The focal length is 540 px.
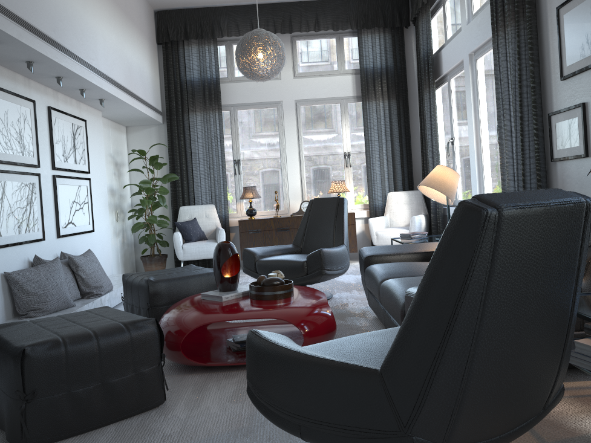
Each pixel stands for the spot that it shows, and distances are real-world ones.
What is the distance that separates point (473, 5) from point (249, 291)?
3.64 m

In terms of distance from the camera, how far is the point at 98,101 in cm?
514

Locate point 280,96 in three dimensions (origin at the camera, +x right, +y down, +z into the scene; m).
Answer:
(-0.19, -1.61, 6.83)

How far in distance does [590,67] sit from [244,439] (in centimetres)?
274

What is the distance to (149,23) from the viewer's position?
637cm

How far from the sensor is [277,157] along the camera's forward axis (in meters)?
6.88

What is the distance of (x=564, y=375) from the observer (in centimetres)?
140

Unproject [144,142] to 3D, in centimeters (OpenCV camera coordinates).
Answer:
(-193, -102, 684)

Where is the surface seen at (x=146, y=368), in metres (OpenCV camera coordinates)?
(-0.61, 0.60, 2.21)

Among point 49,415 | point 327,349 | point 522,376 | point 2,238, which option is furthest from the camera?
point 2,238

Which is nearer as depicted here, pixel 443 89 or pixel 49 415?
pixel 49 415

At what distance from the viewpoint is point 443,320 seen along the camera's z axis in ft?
3.70

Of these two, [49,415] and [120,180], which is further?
[120,180]

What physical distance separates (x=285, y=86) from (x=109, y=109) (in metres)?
2.28

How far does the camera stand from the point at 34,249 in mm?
4018

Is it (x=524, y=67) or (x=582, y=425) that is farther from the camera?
(x=524, y=67)

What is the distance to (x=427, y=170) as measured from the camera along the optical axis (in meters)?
6.45

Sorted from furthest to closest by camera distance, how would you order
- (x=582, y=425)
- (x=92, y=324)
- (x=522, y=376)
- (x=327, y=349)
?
1. (x=92, y=324)
2. (x=582, y=425)
3. (x=327, y=349)
4. (x=522, y=376)

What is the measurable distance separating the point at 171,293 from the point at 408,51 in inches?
189

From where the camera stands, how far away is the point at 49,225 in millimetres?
4292

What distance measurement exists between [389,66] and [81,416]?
18.8ft

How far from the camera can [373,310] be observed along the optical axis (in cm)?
352

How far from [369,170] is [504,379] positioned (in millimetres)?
5631
